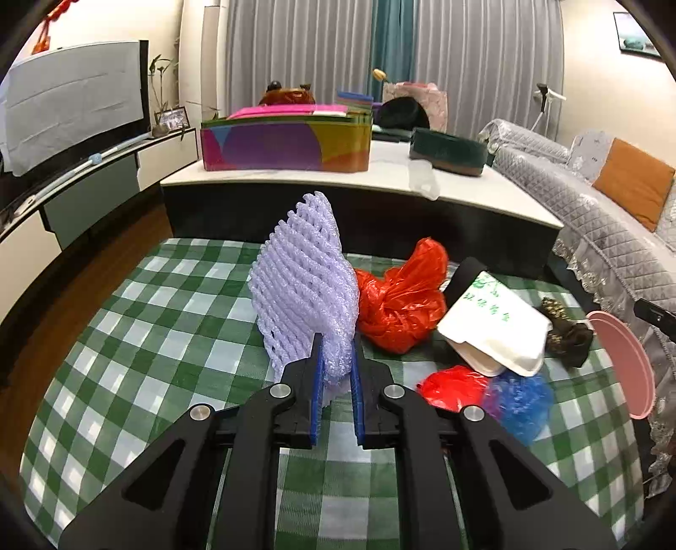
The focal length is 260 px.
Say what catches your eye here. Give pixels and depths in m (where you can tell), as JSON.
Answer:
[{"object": "white foam food box", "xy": [494, 334], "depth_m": 0.181}, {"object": "white-topped cabinet", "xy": [381, 182], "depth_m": 0.291}, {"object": "red plastic bag", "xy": [401, 304], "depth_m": 0.209}, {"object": "lilac foam fruit net", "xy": [303, 287]}, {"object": "green checked tablecloth", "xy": [168, 337], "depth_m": 0.218}, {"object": "small red bag", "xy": [452, 387], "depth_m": 0.165}]

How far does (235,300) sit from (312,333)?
171 millimetres

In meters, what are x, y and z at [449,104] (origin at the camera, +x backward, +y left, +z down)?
(-1.604, -0.885, -1.361)

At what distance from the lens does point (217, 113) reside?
56.13 inches

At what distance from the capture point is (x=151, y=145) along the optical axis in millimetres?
1014

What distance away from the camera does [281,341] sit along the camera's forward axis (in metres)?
0.140

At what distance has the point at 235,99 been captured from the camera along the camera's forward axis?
5.583 ft

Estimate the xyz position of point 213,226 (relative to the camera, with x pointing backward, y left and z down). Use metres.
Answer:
(-0.339, 0.179, -0.071)

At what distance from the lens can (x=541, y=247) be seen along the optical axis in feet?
0.948

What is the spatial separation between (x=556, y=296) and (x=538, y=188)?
94.4 cm

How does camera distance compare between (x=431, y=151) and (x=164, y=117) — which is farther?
(x=164, y=117)

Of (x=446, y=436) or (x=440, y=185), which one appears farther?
(x=440, y=185)

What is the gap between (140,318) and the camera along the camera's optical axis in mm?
232

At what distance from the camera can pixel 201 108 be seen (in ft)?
4.426

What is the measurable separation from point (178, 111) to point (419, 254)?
1.850 m

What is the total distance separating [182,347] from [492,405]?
270 mm

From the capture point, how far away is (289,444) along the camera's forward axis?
6.2 centimetres

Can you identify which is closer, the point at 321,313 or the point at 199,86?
the point at 321,313
